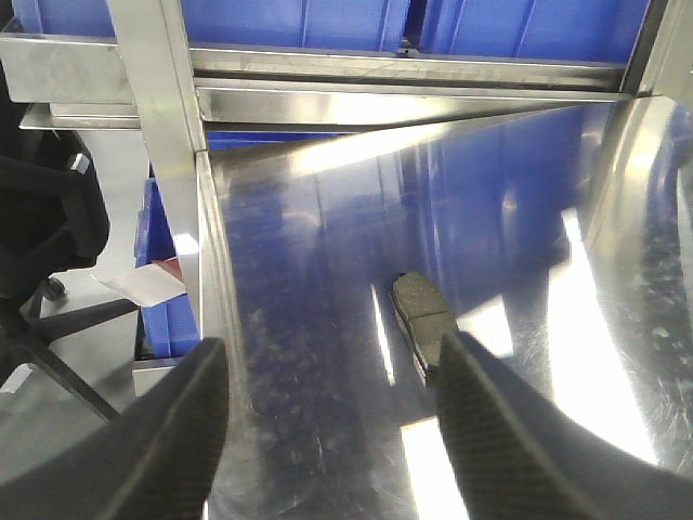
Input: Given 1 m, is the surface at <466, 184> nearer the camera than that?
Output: Yep
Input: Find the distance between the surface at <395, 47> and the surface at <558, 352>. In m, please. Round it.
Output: 0.46 m
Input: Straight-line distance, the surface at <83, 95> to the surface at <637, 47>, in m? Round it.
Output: 0.68 m
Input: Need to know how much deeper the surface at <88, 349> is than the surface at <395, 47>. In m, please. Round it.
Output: 0.70 m
